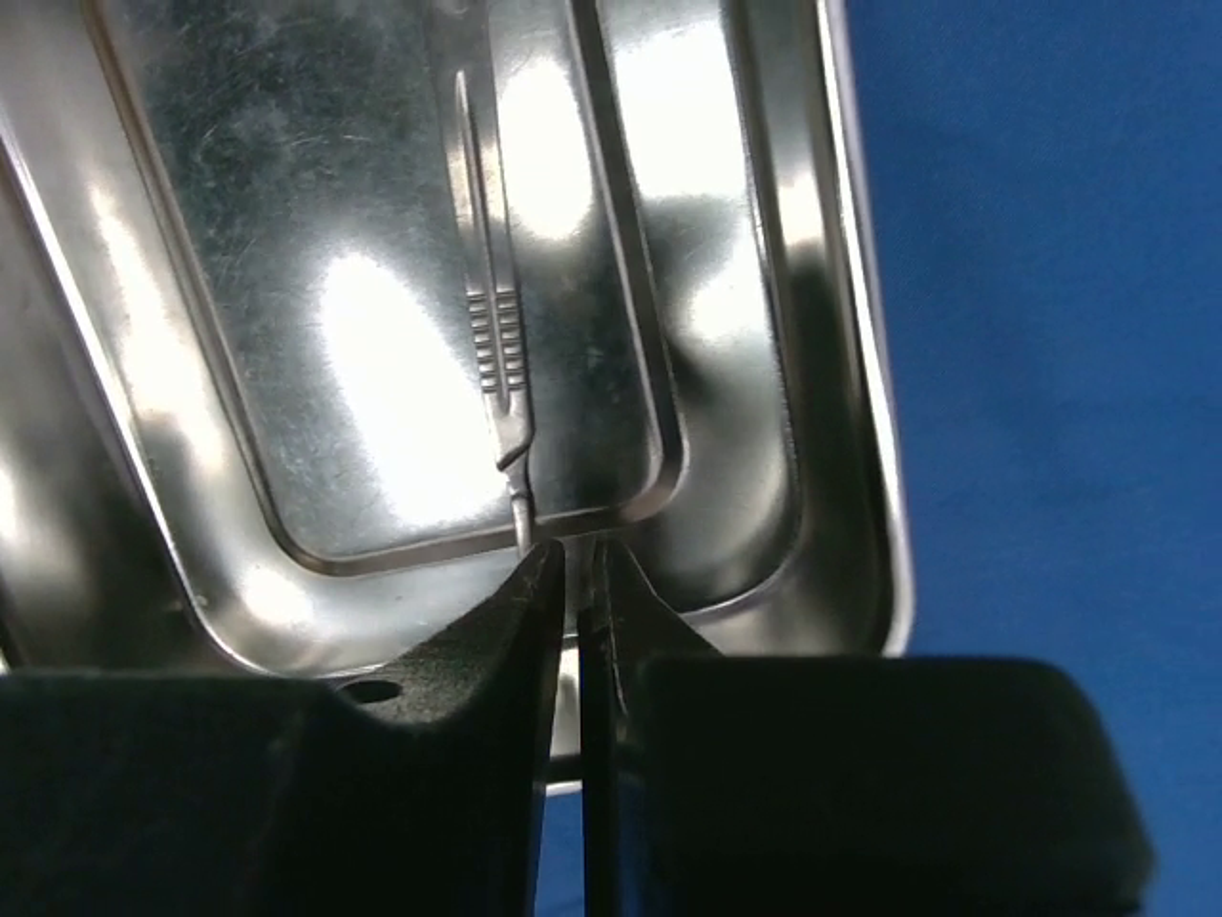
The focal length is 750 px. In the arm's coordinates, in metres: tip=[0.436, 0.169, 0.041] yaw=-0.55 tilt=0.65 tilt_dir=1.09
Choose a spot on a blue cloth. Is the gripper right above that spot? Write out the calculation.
Blue cloth: pixel (1045, 132)
Spot straight below the gripper: (575, 533)
Error right in the picture: about 0.089 m
Error up in the picture: about 0.082 m
Picture right, in the arm's axes = (cos(yaw), sin(yaw)) = (cos(-0.55), sin(-0.55)) = (0.853, -0.523)
Picture up, in the arm's axes = (-sin(yaw), cos(yaw)) = (0.523, 0.853)
Move = error right * picture right + error up * picture up = 0.089 * (0.853, -0.523) + 0.082 * (0.523, 0.853) = (0.119, 0.023) m
Goal = tip + move = (0.436, 0.169) + (0.119, 0.023) = (0.555, 0.192) m
Length of the move = sqrt(0.119^2 + 0.023^2) = 0.121 m
Lined up (within 0.02 m)? 0.121 >= 0.02, so no
